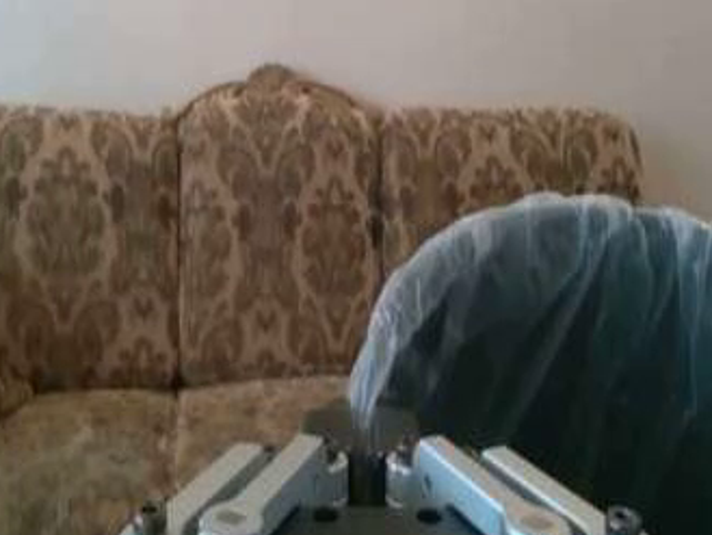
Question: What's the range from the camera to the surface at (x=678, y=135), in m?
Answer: 2.407 m

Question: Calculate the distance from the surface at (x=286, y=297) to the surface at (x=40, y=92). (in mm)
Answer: 855 mm

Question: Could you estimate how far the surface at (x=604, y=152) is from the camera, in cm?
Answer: 200.3 cm

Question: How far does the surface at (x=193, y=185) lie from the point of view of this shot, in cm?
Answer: 178.9 cm

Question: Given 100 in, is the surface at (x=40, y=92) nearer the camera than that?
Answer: yes

